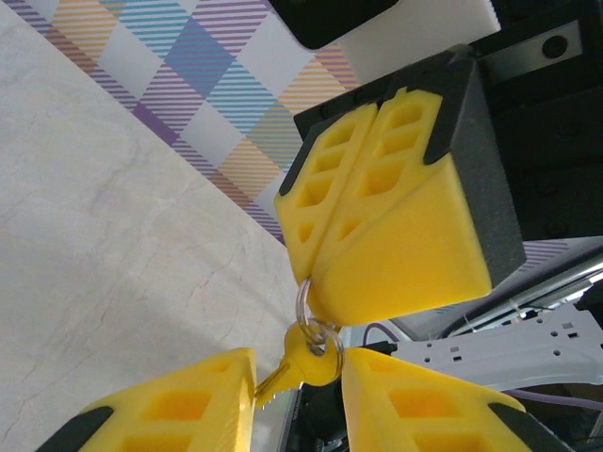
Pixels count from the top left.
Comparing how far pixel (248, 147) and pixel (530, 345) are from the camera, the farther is pixel (248, 147).
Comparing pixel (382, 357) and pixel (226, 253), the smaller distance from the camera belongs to pixel (382, 357).
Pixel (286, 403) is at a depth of 468 millimetres.
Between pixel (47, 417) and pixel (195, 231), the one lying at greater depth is pixel (195, 231).
